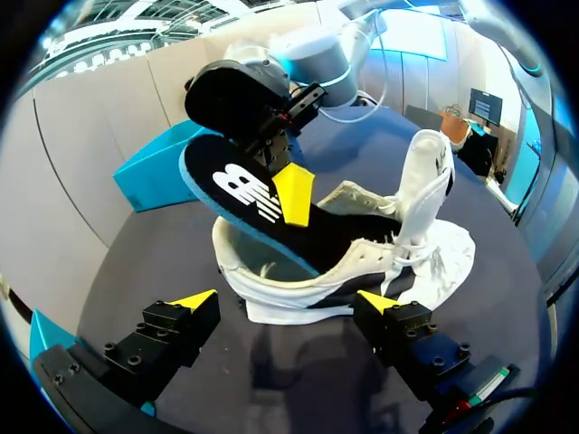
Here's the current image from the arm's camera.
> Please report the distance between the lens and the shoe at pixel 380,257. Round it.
approx. 12 cm
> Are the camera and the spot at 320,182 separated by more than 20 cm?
yes
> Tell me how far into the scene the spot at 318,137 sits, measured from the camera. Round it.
approx. 53 cm
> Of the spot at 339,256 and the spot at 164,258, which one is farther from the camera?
the spot at 164,258
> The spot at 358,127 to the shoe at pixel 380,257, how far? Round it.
approx. 58 cm
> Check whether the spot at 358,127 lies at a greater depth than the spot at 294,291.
yes
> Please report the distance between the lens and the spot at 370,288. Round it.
approx. 13 cm
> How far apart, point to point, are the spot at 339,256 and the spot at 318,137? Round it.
approx. 48 cm
